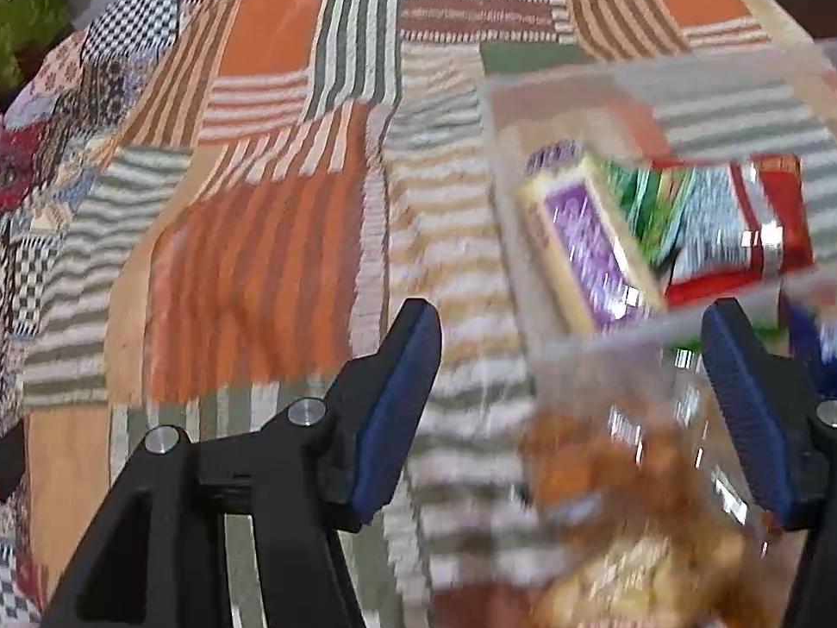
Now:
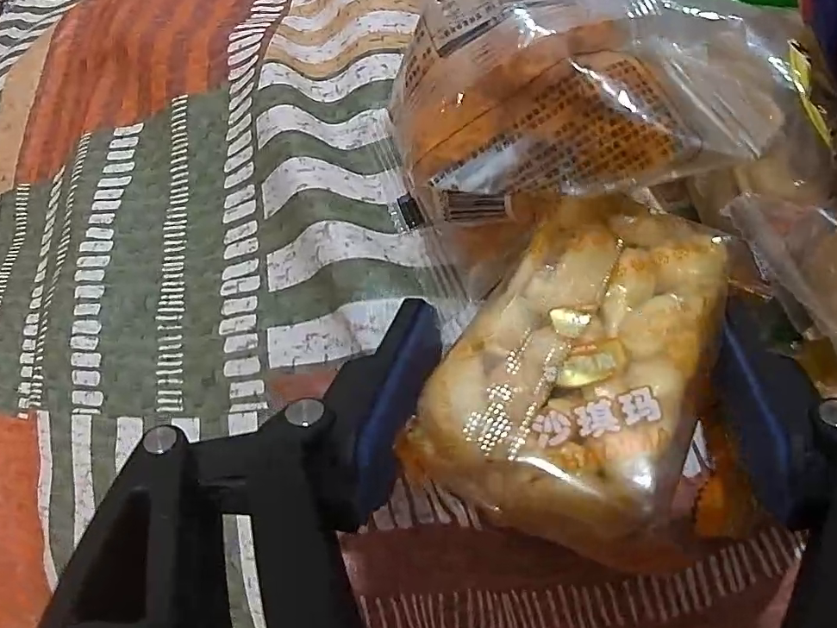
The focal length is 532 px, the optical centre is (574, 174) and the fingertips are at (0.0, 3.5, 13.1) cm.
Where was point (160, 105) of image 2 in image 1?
[295, 375]
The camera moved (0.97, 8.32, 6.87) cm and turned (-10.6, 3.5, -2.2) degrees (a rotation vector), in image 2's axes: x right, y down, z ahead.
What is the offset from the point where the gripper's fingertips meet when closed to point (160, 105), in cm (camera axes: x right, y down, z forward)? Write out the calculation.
Same point in image 1: (295, 375)
Lens distortion: too large to triangulate
Depth by eye ≈ 17.0 cm
Right of the camera ≈ -17.2 cm
Down from the camera ≈ -2.8 cm
Offset = (right, down, depth) - fingertips = (-17.2, -2.8, 17.0) - (0.0, 3.5, 13.1) = (-17.2, -6.3, 3.9) cm
Would the fingertips close on that exact spot? no
